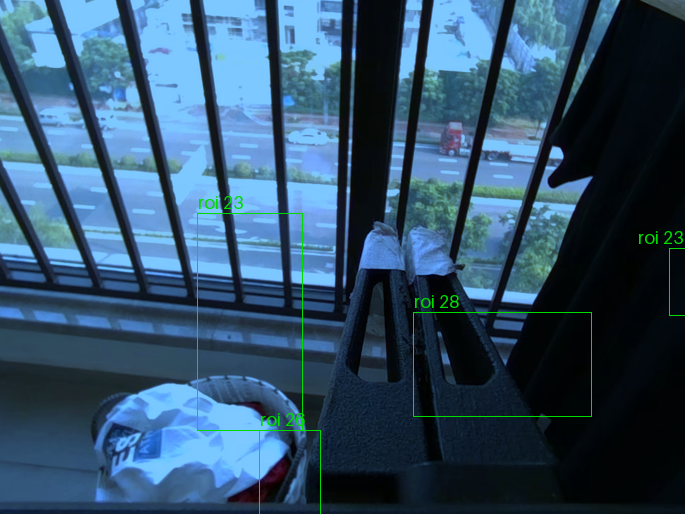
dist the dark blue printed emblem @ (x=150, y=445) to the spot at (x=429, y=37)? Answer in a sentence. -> The Euclidean distance from the dark blue printed emblem @ (x=150, y=445) to the spot at (x=429, y=37) measures 84.8 centimeters.
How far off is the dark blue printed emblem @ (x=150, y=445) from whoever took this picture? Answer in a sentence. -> Seen from the camera, the dark blue printed emblem @ (x=150, y=445) lies at a depth of 82.1 centimeters.
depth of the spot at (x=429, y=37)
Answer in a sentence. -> The distance between the camera and the spot at (x=429, y=37) comes out to 77.5 centimeters.
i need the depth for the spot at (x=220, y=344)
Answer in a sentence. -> The distance between the camera and the spot at (x=220, y=344) comes out to 118.5 centimeters.
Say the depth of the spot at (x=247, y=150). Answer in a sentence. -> The picture puts the spot at (x=247, y=150) at a depth of 97.0 centimeters.
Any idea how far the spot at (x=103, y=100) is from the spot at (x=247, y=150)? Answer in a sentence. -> Measured point to point, the spot at (x=103, y=100) and the spot at (x=247, y=150) are 29.1 centimeters apart.
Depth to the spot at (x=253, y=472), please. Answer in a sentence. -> Seen from the camera, the spot at (x=253, y=472) lies at a depth of 83.0 centimeters.
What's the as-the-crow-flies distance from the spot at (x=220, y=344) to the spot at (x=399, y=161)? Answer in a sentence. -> The straight-line distance between the spot at (x=220, y=344) and the spot at (x=399, y=161) is 63.5 centimeters.
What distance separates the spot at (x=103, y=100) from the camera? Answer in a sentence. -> In camera coordinates, the spot at (x=103, y=100) has a depth of 93.3 centimeters.
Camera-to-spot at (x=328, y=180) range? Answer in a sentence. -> Judging by eye, the spot at (x=328, y=180) is 101.3 centimeters from the camera.
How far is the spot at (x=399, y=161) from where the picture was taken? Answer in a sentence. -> The camera is separated from the spot at (x=399, y=161) by 95.7 centimeters.
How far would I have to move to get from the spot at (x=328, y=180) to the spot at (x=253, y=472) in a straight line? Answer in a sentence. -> Measured point to point, the spot at (x=328, y=180) and the spot at (x=253, y=472) are 59.1 centimeters apart.
